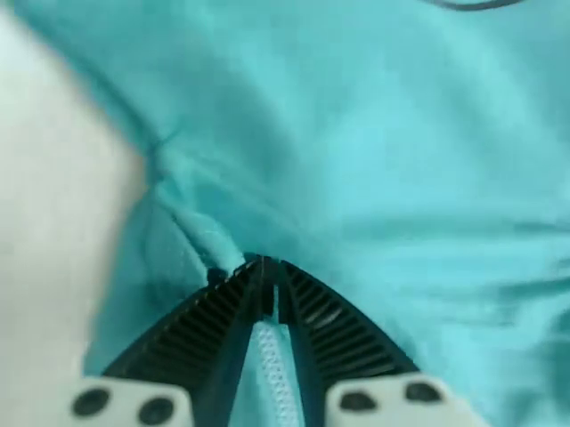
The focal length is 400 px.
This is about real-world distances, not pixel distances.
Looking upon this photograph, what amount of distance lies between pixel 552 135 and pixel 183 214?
0.405 feet

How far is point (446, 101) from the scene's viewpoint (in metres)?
0.132

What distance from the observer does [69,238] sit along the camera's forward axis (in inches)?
4.68

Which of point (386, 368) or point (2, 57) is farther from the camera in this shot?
point (2, 57)

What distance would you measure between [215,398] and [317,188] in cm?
6.8

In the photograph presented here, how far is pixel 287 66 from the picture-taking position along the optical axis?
0.124 m

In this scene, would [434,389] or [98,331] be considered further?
[98,331]

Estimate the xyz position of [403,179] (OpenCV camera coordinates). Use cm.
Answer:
(3.6, -1.1, 13.2)

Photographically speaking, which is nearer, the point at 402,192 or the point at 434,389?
the point at 434,389

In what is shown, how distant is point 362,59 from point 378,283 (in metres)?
0.072

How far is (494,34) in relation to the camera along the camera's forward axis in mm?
132

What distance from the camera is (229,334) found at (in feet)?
0.313

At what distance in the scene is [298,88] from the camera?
0.411 ft

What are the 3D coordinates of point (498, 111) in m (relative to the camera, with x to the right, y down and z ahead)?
(0.068, -0.034, 0.133)

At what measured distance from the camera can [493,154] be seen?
13.4 centimetres

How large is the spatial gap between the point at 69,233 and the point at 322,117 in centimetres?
8.4

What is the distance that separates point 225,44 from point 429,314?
0.358ft

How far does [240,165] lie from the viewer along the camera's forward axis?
12.5 centimetres

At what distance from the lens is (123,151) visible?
0.119 meters

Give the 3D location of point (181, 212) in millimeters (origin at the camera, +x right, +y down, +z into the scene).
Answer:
(-33, -1, 120)

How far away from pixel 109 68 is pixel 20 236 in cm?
5.5
